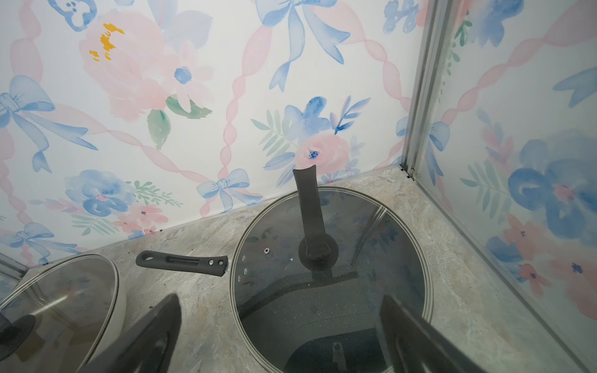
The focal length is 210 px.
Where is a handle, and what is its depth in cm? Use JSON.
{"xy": [150, 259], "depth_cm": 39.0}
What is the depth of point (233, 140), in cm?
50.6
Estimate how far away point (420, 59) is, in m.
0.446
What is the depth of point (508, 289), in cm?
34.4
